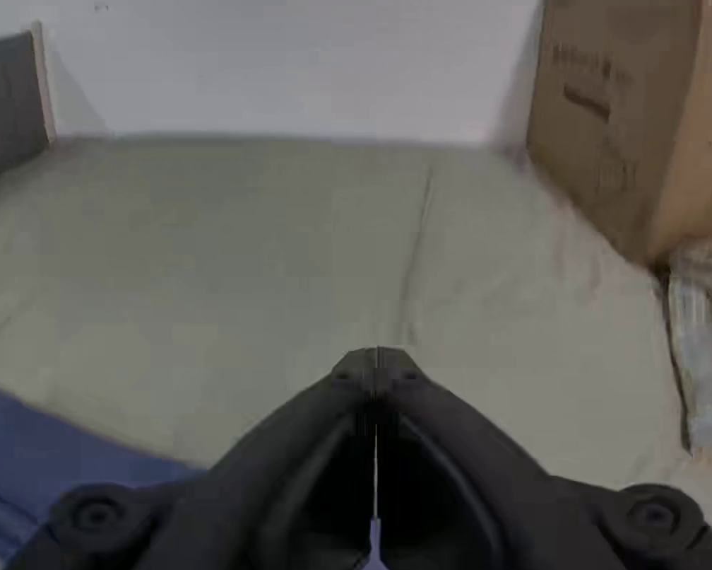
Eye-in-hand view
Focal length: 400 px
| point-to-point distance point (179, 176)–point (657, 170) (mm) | 955 |
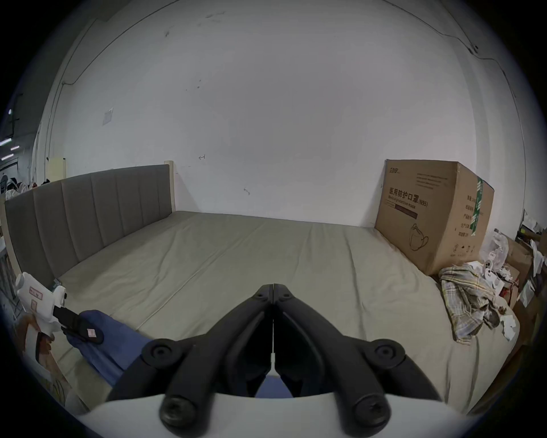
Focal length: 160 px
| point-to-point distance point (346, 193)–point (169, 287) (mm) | 1053 |
